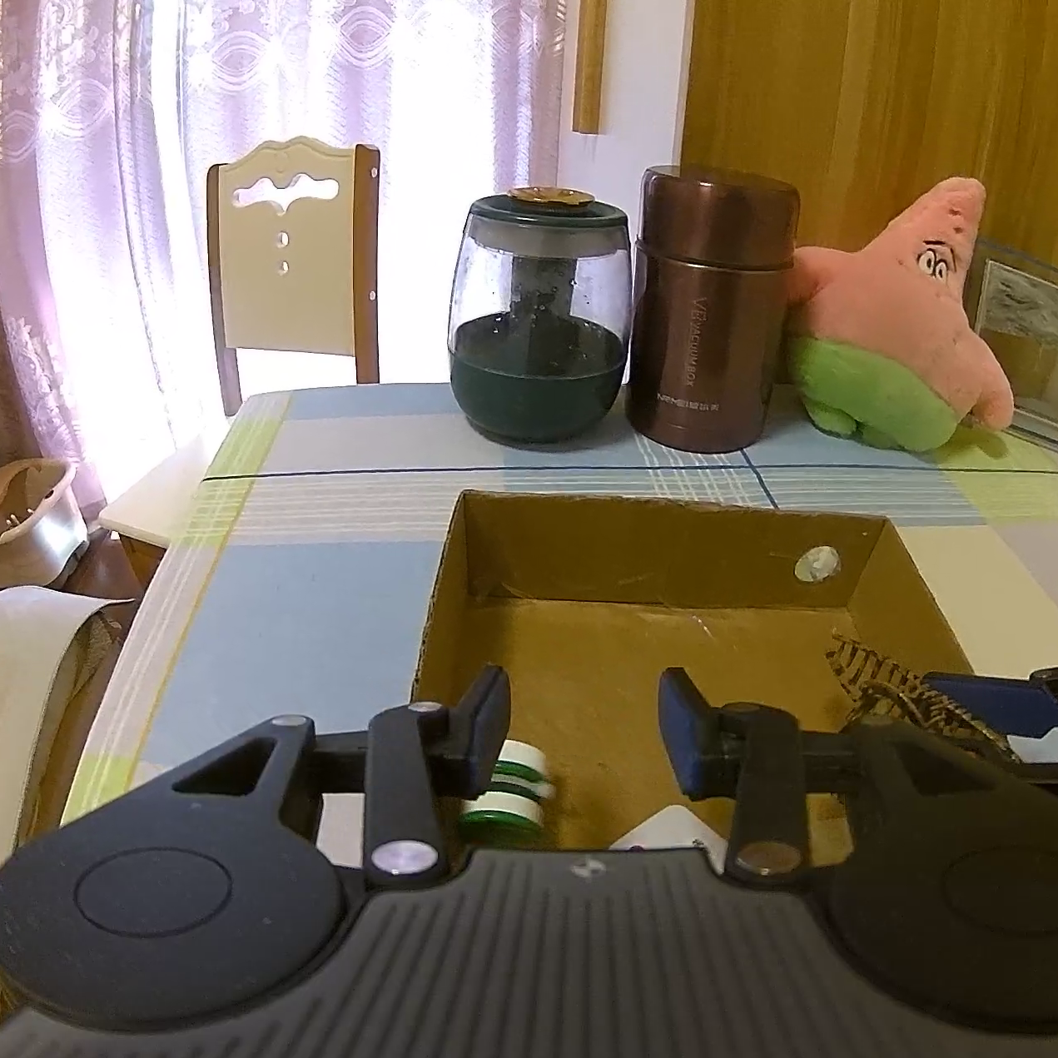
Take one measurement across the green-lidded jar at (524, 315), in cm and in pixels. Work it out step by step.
Real size: about 12.3 cm
Edge pixels: (450, 315), (630, 315)
Size in the image = 630 - 450 = 180 px
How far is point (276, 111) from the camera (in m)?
0.921
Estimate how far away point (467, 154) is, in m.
1.070
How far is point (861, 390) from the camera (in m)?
0.426
